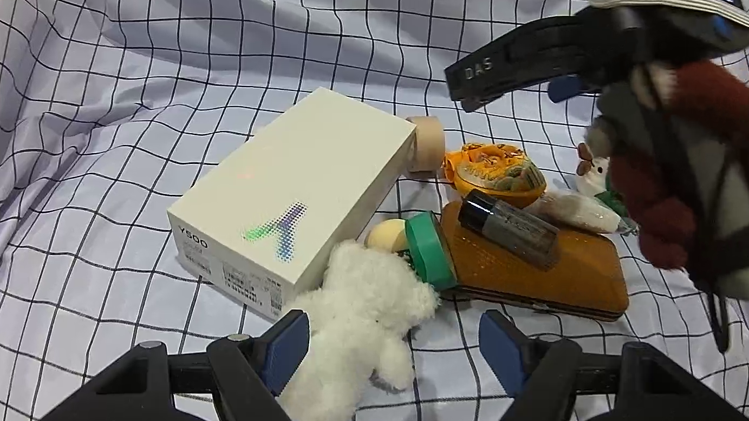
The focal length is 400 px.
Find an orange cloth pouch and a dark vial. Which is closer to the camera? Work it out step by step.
Orange cloth pouch: at (494, 175), depth ≈ 30.5 cm
Dark vial: at (510, 229), depth ≈ 26.5 cm
Compare the depths: 26.5 < 30.5
Answer: dark vial
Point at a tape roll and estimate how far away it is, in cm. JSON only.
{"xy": [426, 145], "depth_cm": 33.2}
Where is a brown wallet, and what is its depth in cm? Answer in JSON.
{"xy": [534, 269], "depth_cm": 27.2}
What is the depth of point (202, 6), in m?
0.331
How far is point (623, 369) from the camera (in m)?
0.078
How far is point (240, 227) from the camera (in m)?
0.215
